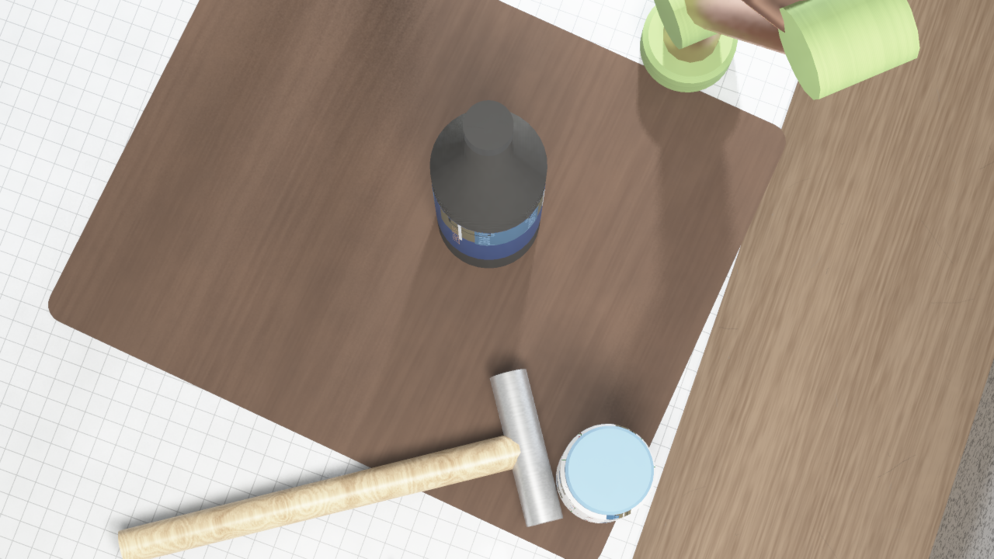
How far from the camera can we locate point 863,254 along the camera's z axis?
2064 millimetres

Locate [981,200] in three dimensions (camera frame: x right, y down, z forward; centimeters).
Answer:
(51.0, -8.3, 207.3)

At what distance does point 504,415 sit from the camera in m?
1.41

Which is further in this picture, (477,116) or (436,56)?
(436,56)

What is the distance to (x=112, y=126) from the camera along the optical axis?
146.7 centimetres

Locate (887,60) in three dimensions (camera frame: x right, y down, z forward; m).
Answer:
(0.206, -0.115, 1.040)

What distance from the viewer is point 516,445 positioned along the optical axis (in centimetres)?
140.6

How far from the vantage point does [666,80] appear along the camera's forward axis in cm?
144.9

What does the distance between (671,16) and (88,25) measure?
448mm

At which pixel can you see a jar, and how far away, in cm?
(606, 473), 131.2 cm

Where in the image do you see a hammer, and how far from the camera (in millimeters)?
(377, 484), 1402 millimeters

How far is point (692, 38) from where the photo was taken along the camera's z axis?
52.53 inches

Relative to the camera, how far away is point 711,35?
4.403 ft

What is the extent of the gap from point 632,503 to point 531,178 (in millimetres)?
231

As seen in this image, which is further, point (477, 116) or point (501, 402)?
point (501, 402)

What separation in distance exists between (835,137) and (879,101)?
0.06m

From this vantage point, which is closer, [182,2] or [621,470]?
[621,470]

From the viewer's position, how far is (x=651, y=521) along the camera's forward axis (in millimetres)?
2022

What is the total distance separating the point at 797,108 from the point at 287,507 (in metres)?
0.90
